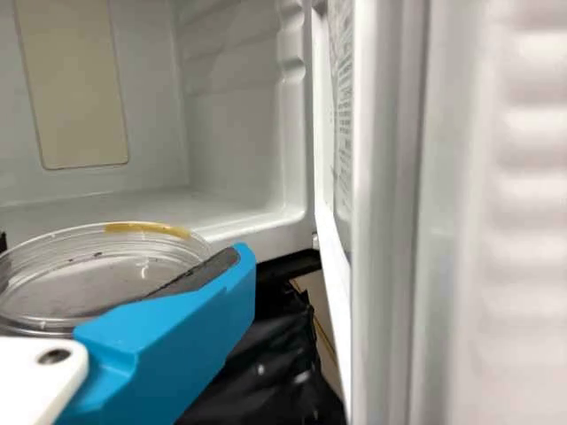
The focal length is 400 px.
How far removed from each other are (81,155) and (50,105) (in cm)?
6.3

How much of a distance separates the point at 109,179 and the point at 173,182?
8.1 centimetres

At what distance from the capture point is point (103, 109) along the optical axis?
0.487 meters

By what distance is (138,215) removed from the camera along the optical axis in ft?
1.375

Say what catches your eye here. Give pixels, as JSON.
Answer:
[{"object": "finely printed label", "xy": [343, 106]}]

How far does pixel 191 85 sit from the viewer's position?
50.3cm

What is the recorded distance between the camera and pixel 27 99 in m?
0.444

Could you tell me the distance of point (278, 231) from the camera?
14.30 inches

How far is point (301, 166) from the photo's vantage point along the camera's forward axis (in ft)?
1.212

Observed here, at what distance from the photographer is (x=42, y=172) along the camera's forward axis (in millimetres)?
467

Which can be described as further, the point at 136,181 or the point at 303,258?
the point at 136,181

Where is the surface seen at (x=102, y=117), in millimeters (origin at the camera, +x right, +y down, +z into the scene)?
(-220, -115, 488)

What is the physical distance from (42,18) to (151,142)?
0.572 feet

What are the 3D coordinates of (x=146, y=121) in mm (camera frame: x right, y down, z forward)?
(-177, -117, 519)

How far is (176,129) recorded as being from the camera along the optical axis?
1.769ft

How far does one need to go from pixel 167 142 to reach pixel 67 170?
0.125 metres
